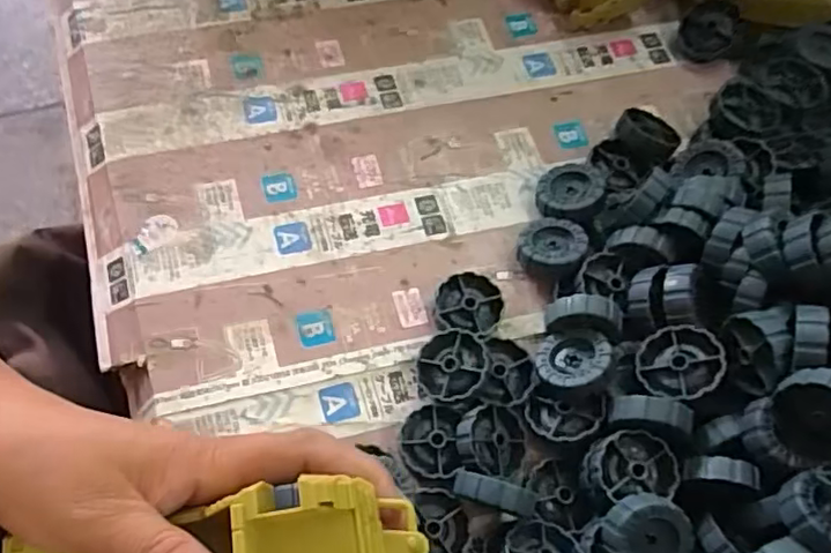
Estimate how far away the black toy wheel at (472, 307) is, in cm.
38.8
